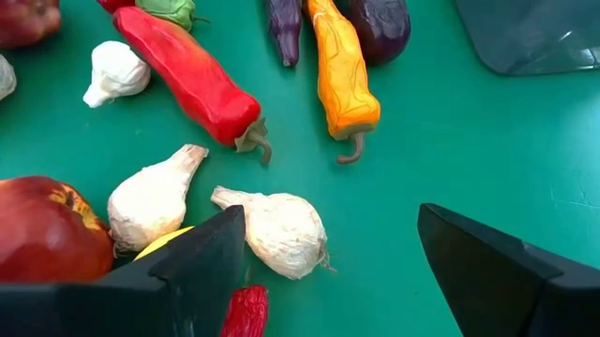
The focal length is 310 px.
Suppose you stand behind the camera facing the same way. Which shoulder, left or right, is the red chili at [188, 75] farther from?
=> right
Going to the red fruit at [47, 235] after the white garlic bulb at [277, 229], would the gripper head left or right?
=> left
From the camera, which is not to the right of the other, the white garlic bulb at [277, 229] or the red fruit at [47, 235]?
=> the red fruit
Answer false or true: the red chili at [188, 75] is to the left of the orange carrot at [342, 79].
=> true
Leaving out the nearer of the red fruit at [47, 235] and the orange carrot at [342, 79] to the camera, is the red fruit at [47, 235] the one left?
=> no
